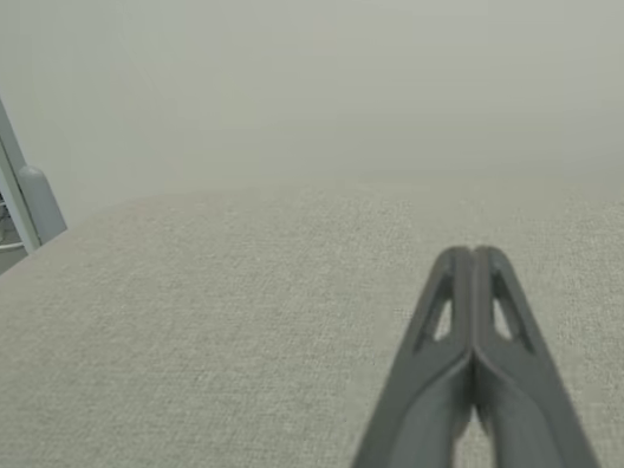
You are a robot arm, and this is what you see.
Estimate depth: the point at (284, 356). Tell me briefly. Maybe 30.2 cm.
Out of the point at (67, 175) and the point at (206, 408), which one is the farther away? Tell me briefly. Farther: the point at (67, 175)
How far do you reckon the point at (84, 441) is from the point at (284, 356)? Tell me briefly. Somewhere around 8.8 cm.
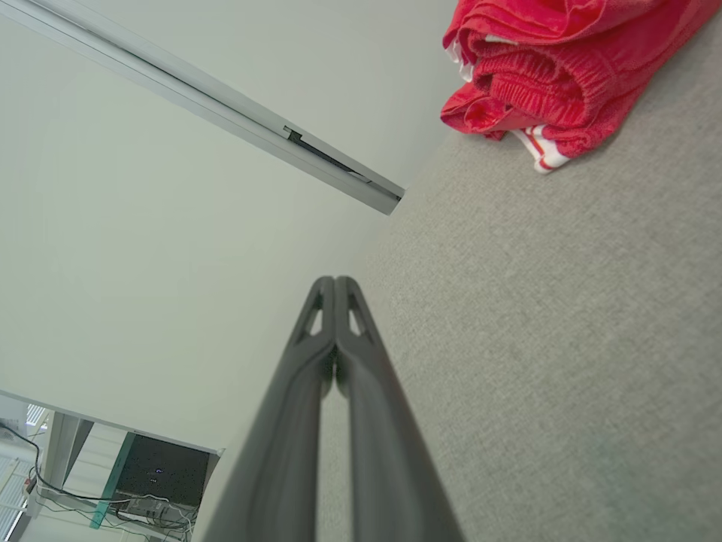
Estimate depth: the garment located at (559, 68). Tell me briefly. Maybe 20.2 cm.
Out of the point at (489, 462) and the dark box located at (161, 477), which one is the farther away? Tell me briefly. Farther: the dark box located at (161, 477)
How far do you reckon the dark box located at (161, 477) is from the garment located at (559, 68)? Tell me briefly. Somewhere around 220.0 cm.
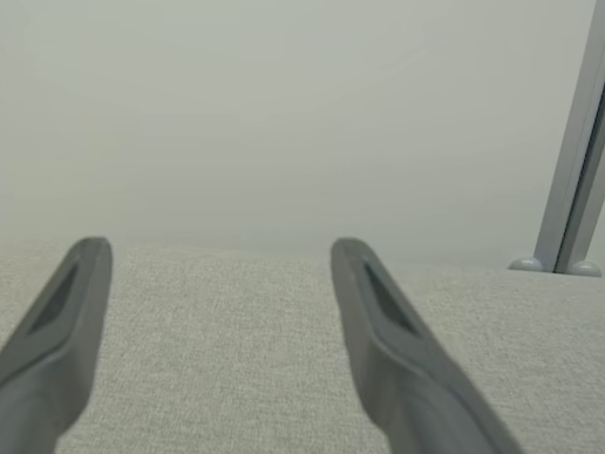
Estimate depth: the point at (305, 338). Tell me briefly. Maybe 36.5 cm.
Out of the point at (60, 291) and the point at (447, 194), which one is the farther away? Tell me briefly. Farther: the point at (447, 194)
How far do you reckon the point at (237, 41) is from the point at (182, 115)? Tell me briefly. Somewhere around 12.2 cm.
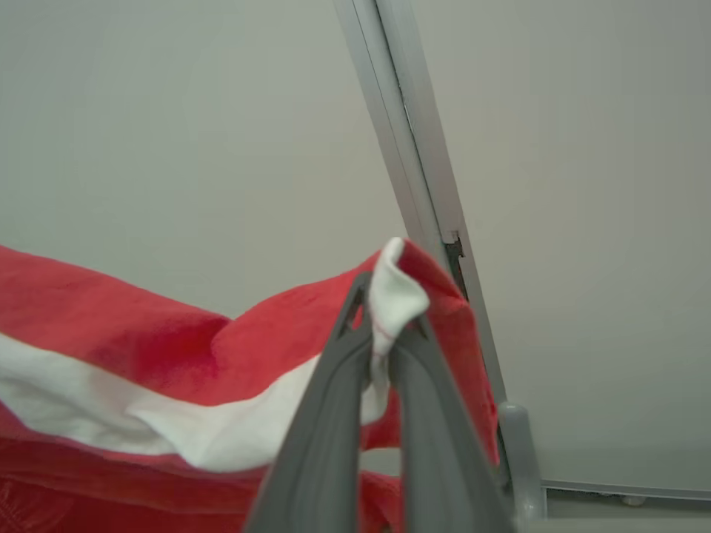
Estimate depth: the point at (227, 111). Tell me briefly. Maybe 45.3 cm.
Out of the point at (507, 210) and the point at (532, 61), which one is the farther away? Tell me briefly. Farther: the point at (507, 210)
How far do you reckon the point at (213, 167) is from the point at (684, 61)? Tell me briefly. Somewhere around 52.3 cm.
